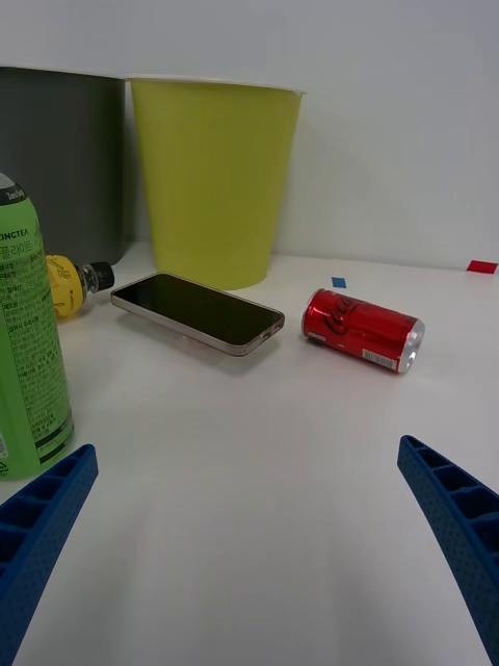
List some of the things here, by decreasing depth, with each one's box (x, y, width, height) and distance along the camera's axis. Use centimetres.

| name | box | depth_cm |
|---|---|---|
| dark gray bin | [0, 68, 125, 195] | 43.7 |
| yellow bin | [131, 77, 170, 212] | 43.1 |
| yellow bottle | [46, 255, 68, 63] | 40.0 |
| black smartphone | [111, 273, 174, 83] | 36.0 |
| red soda can | [303, 289, 122, 85] | 35.9 |
| green bottle | [0, 174, 74, 306] | 23.4 |

